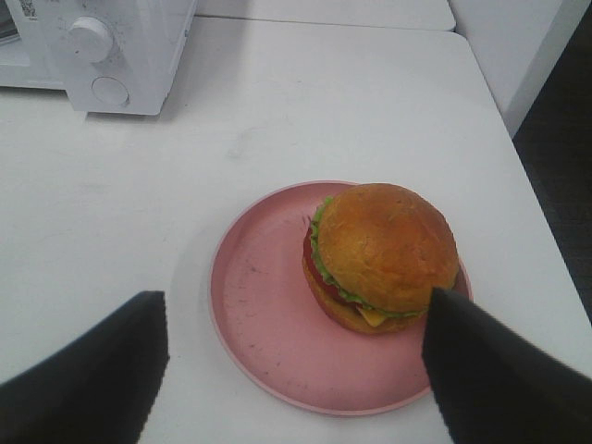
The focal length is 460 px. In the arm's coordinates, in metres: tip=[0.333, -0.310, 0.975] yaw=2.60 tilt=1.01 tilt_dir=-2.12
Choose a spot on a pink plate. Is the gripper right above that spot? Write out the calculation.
Pink plate: at (265, 314)
Where the gripper would land: below the picture
Gap right in the picture: about -0.017 m
Gap up in the picture: about 0.110 m
Picture right, in the arm's axes = (cos(yaw), sin(yaw)) = (cos(2.60), sin(2.60)) = (-0.857, 0.516)
Picture up, in the arm's axes = (-sin(yaw), cos(yaw)) = (-0.516, -0.857)
Move = gap right * picture right + gap up * picture up = -0.017 * (-0.857, 0.516) + 0.110 * (-0.516, -0.857) = (-0.042, -0.103) m
Goal = tip + move = (0.333, -0.310) + (-0.042, -0.103) = (0.291, -0.413) m
Distance to move = sqrt((-0.042)^2 + (-0.103)^2) = 0.111 m
Lined up (within 0.02 m)? 0.111 >= 0.02, so no
